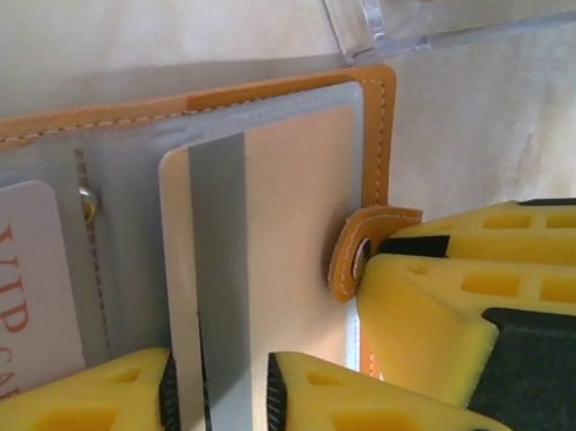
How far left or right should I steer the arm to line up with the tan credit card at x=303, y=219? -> 16 mm to the right
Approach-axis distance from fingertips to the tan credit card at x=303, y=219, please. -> 23 mm
